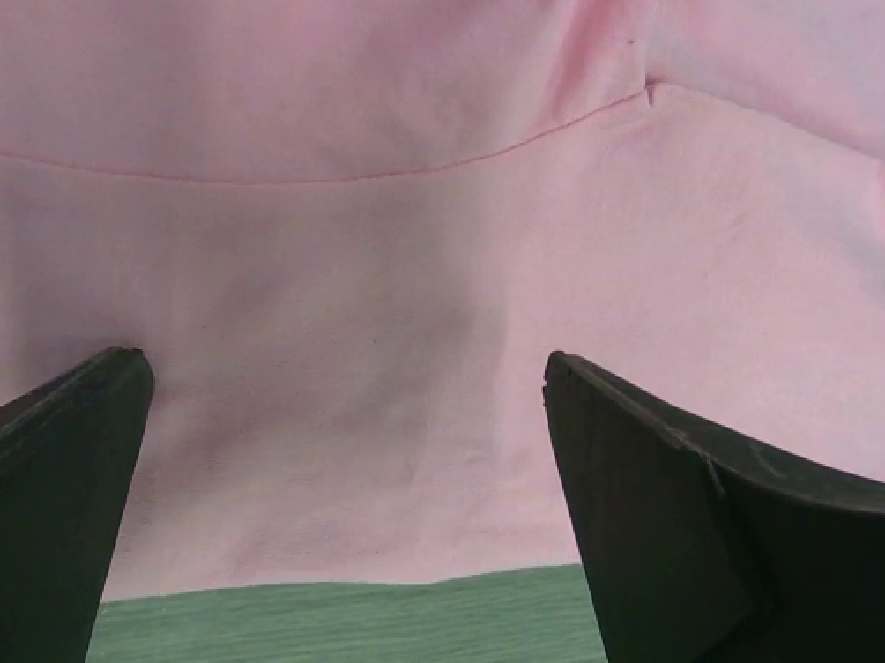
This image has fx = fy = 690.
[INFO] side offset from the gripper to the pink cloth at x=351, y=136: 0.2 centimetres right
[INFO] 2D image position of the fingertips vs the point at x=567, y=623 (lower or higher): higher
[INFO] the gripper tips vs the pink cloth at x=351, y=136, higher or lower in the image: lower
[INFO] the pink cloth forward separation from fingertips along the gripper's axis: 4.4 centimetres
